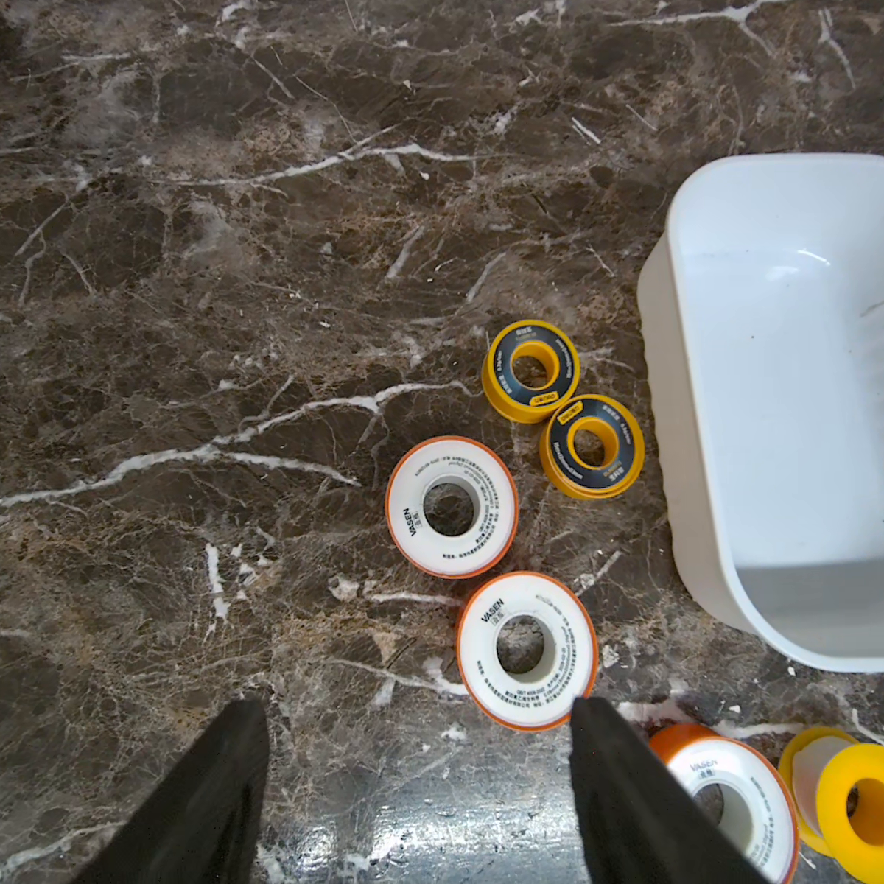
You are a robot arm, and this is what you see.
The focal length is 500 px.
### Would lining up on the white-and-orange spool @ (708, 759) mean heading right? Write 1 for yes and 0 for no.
1

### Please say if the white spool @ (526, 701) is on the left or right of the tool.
Right for the white spool @ (526, 701).

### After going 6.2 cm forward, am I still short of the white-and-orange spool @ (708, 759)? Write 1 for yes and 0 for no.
1

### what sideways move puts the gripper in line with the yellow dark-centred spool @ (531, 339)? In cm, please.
7 cm right, roughly.

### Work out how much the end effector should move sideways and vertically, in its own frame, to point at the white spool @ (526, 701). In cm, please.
It's 6 cm right and 13 cm down in the gripper's frame.

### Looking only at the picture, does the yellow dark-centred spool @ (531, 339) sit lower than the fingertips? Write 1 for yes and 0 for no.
0.

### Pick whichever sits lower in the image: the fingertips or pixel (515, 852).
In the image, pixel (515, 852) appears lower than the fingertips.

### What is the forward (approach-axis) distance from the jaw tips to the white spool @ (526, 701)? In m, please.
Estimated 0.10 m.

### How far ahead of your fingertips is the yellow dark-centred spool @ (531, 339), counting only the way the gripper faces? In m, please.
0.23 m more.

